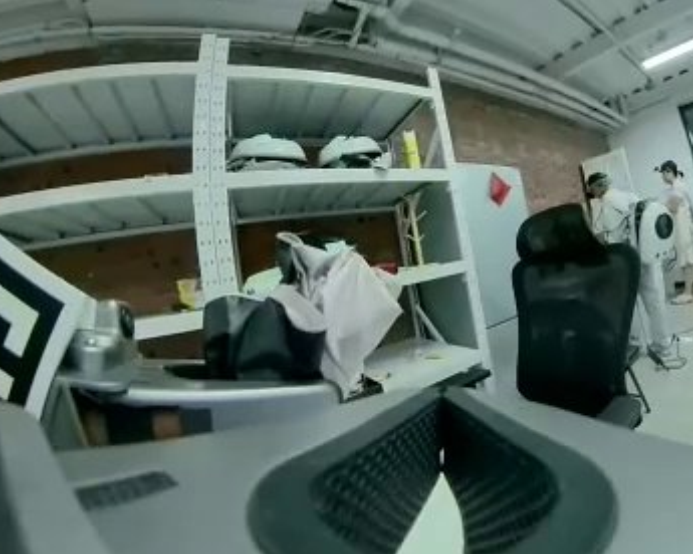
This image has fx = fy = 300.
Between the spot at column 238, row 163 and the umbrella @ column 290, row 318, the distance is 3.5 feet.
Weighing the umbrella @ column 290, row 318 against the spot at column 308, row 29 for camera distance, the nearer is the umbrella @ column 290, row 318.
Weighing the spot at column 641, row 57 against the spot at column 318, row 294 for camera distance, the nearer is the spot at column 318, row 294.
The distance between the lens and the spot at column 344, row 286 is 0.6 feet.
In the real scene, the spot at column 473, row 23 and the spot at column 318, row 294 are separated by 8.8 feet, point to point.
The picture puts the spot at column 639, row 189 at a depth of 8.7 feet.
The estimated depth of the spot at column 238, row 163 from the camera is 3.5 feet.
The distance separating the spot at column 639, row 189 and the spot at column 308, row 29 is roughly 14.1 feet.
